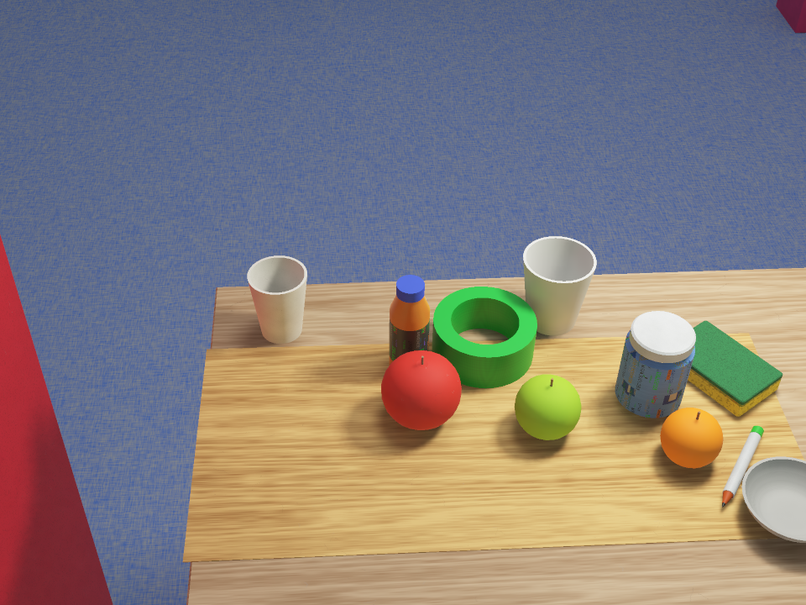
Prompt: Is the jar at pixel (656, 364) less than 50 cm away from where the picture was taken?
1. Yes
2. No
Response: 2

Prompt: Kindly provide the distance between the bottle at pixel (409, 318) and the spot at (238, 281).
1. 138 cm
2. 477 cm
3. 887 cm
4. 256 cm
Response: 1

Prompt: The spot at (469, 469) vs the spot at (247, 114), which is nearer the lens?
1. the spot at (247, 114)
2. the spot at (469, 469)
Response: 2

Prompt: From this vantage point, how far off is the marker at pixel (741, 464)?
1. 242 cm
2. 107 cm
3. 161 cm
Response: 2

